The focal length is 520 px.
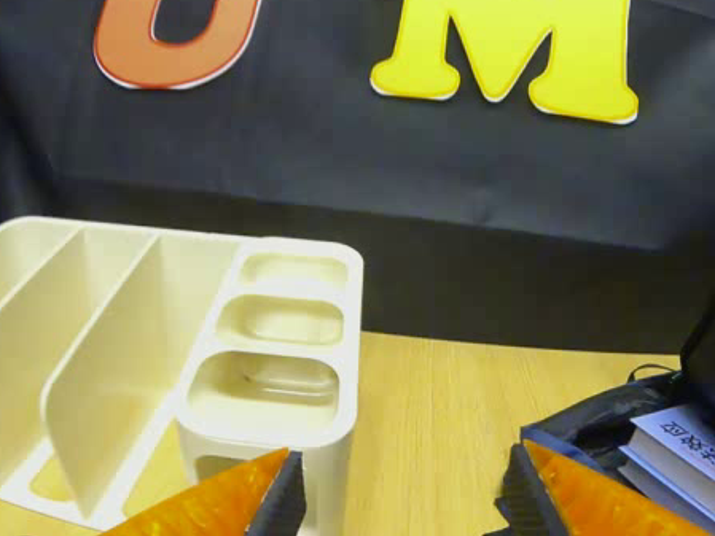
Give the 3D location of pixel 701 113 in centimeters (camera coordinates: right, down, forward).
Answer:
(44.3, -22.7, 51.5)

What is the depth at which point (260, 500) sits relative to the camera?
0.11 m

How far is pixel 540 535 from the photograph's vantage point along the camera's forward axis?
95 millimetres

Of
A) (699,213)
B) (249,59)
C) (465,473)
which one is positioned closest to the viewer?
(465,473)

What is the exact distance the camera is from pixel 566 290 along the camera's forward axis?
62.7cm

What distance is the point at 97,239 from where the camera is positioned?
0.42 metres

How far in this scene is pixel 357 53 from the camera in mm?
609

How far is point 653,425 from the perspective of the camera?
0.34 meters

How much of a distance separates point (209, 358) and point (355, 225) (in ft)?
1.26

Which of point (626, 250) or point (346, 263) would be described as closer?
point (346, 263)

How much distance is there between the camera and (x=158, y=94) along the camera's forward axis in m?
0.65

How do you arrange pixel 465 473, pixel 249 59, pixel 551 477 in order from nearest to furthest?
pixel 551 477, pixel 465 473, pixel 249 59

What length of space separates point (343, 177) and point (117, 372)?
1.326ft

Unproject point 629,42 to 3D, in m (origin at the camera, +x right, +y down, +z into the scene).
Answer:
(0.345, -0.332, 0.520)

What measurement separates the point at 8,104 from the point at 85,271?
1.694ft

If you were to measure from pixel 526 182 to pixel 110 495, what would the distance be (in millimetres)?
591

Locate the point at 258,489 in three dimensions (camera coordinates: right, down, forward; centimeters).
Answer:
(-2.7, 6.6, 12.0)

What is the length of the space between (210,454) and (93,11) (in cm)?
76.6

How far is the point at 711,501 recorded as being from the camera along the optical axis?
0.27 m

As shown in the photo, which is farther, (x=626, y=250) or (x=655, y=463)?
(x=626, y=250)

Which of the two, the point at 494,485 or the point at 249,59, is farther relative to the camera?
the point at 249,59

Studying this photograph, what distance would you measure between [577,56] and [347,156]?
336 millimetres

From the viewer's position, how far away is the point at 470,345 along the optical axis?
24.92 inches
